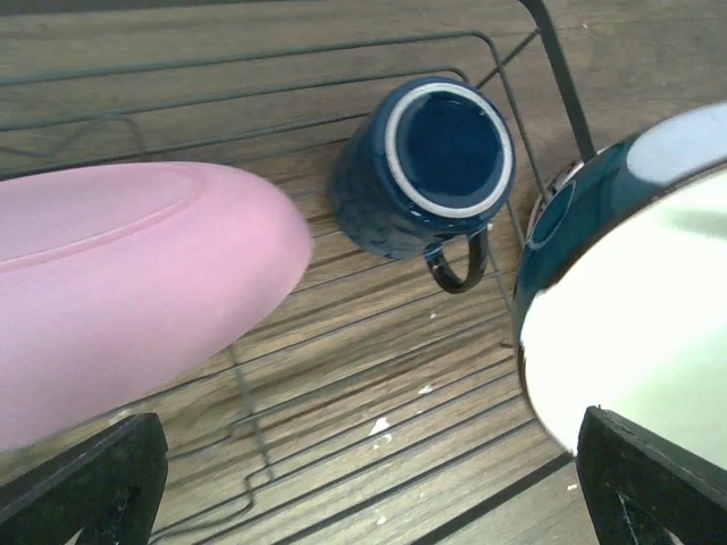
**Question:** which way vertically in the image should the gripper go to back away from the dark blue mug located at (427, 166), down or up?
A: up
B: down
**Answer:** B

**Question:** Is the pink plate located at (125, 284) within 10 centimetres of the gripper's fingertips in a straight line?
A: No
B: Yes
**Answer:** B

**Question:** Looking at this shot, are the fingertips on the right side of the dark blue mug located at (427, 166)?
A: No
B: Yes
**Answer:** A

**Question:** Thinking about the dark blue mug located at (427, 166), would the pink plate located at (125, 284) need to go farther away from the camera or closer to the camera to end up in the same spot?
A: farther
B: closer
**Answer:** A

